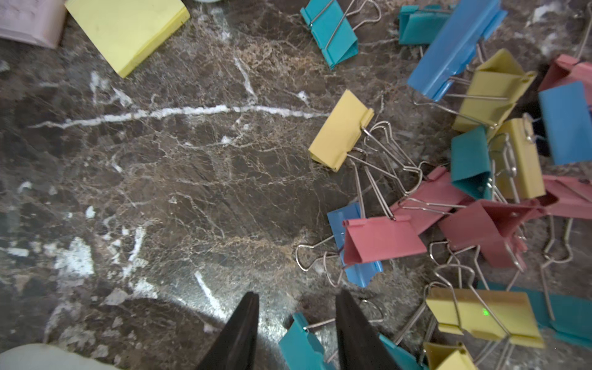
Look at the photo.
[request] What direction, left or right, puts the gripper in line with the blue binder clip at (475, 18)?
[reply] Right for the blue binder clip at (475, 18).
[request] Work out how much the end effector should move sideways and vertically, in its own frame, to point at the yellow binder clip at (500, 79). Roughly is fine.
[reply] It's 12 centimetres right and 9 centimetres up.
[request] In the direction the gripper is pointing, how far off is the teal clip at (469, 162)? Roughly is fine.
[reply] 6 centimetres from the fingertips.
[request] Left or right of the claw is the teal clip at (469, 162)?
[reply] The teal clip at (469, 162)? right.
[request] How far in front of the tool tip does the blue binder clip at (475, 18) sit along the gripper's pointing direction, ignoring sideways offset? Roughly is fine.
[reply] About 8 centimetres.
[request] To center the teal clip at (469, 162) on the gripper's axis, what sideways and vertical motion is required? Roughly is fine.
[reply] Move 11 centimetres right and 4 centimetres up.
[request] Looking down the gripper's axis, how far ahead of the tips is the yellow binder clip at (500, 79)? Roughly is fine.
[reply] 7 centimetres more.
